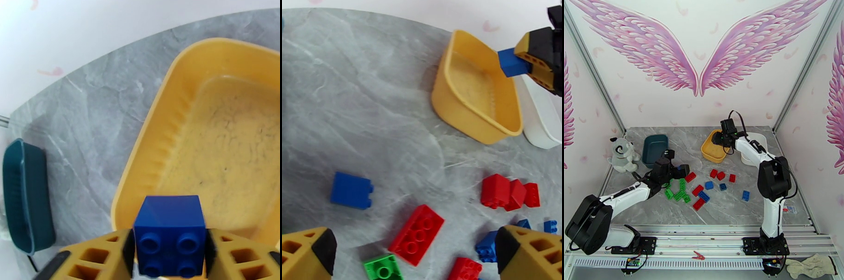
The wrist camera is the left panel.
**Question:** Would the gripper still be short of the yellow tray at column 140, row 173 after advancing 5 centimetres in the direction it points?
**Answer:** yes

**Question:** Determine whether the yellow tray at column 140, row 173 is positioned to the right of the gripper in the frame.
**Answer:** no

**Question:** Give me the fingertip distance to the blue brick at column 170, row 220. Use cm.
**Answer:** ~1.4 centimetres

